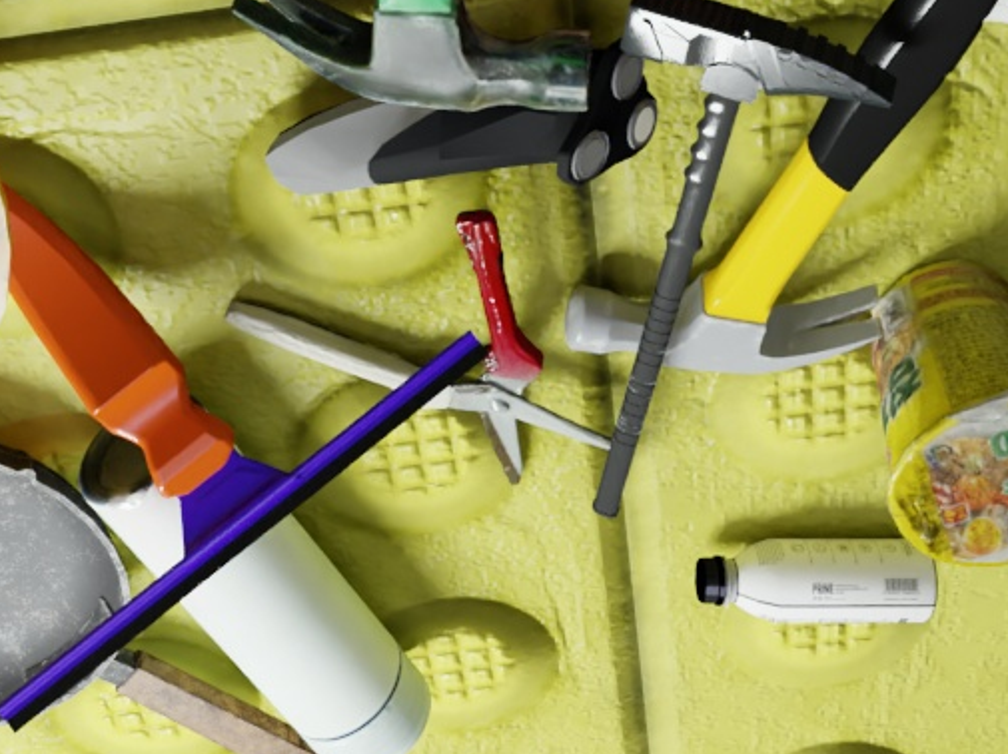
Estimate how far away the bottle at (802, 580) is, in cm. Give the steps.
Edge pixels: (695, 580), (936, 580)
Real size across the line of sight ≈ 12.0 cm
Apparent size = 936 - 695 = 241 px
Focal length ≈ 1830 px
Depth = focal length × real size / apparent size = 1830 × 12.0 / 241 = 91.1 cm
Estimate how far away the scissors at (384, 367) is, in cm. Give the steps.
Edge pixels: (227, 322), (496, 222)
Real size across the line of sight ≈ 12.7 cm
Apparent size = √((496 - 227)² + (322 - 222)²) = 287 px
Depth = focal length × real size / apparent size = 1830 × 12.7 / 287 = 81.0 cm
